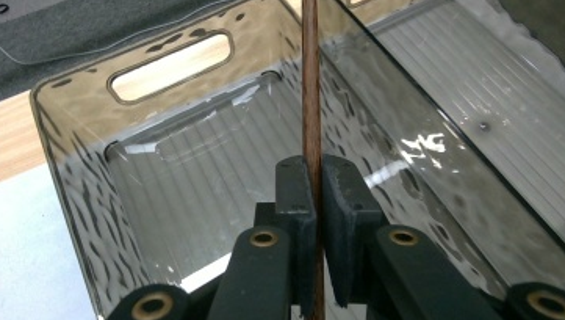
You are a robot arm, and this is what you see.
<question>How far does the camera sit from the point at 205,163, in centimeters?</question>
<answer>about 24.8 centimeters</answer>
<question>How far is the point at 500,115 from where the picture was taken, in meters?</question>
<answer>about 0.259 meters</answer>
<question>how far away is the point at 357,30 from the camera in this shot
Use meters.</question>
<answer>about 0.201 meters</answer>
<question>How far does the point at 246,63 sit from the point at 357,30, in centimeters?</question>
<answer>about 9.3 centimeters</answer>
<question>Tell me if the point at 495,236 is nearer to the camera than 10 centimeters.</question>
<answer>no</answer>
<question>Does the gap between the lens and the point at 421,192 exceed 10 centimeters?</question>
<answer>yes</answer>
